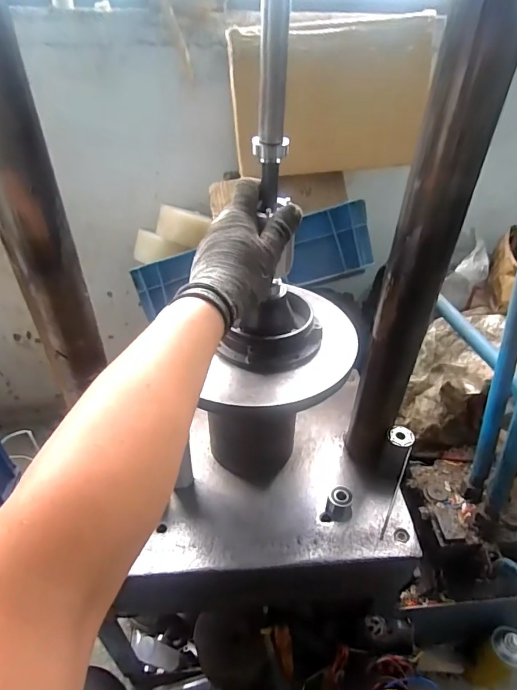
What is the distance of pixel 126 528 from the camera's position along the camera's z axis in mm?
251

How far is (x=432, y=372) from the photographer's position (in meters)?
0.828

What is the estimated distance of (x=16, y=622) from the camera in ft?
0.627

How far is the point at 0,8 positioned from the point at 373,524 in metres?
0.641

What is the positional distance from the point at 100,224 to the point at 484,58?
2.850 feet

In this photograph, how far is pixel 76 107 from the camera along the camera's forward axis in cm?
90.5

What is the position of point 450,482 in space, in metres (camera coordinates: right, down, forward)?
(0.333, 0.242, 0.731)

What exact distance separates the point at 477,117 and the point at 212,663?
88.3cm

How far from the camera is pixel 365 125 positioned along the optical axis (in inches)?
32.47

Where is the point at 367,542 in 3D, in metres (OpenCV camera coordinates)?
(0.146, 0.267, 0.558)

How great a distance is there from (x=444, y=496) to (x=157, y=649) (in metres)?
0.570

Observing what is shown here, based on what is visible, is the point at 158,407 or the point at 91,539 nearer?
the point at 91,539

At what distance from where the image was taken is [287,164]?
2.889ft

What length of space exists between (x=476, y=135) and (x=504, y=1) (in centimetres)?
8.8

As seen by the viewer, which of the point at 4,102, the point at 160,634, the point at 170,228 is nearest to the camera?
the point at 4,102

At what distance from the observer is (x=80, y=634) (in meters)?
0.221

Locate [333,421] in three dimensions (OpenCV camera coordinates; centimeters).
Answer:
(12.8, 13.5, 73.1)

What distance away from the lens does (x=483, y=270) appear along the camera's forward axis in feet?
3.385

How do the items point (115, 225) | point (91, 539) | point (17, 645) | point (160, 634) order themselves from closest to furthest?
point (17, 645) → point (91, 539) → point (160, 634) → point (115, 225)

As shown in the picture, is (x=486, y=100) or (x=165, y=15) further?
(x=165, y=15)

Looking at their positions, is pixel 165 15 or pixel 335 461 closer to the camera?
pixel 335 461

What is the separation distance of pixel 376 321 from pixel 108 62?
27.56 inches

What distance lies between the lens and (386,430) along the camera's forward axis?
62.4 cm
